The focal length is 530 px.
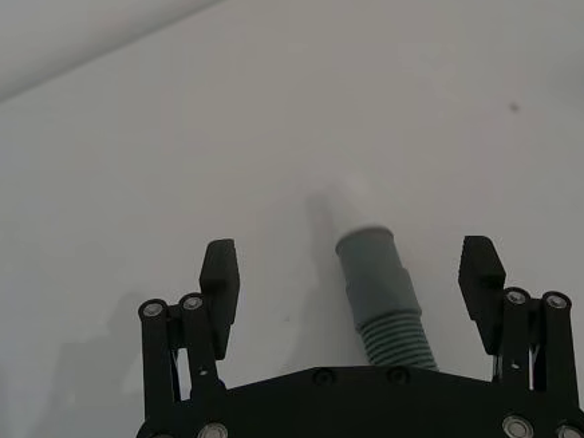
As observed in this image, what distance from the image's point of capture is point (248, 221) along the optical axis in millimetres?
266

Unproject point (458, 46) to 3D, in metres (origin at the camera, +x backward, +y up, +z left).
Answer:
(-0.311, 0.106, -0.102)

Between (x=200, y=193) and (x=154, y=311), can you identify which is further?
(x=200, y=193)

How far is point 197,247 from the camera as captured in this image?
0.27 m

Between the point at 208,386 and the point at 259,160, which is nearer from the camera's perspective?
the point at 208,386

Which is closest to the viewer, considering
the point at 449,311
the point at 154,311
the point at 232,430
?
the point at 232,430

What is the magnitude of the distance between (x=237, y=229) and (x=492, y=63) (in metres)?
0.18

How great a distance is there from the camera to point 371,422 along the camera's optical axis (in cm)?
10.6

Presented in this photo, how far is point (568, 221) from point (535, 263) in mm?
31

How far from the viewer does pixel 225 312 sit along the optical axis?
158mm

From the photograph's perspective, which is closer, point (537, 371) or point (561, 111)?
point (537, 371)

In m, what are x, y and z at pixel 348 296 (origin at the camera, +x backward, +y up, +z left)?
(-0.226, -0.033, -0.025)

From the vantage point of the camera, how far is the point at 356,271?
22.4 cm

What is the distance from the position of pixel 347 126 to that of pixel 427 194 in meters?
0.06

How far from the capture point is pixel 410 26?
0.32 meters

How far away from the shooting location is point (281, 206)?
0.27 m

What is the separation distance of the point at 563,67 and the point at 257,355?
0.24 meters

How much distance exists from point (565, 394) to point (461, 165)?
0.556ft

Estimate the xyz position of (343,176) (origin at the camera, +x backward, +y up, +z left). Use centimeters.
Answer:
(-27.1, 2.2, -2.7)

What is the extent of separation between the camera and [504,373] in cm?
12.5

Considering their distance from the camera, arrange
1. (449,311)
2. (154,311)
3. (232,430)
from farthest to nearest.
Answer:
(449,311), (154,311), (232,430)

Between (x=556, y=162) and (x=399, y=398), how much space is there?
20.6 centimetres

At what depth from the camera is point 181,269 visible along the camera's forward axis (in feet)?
0.87
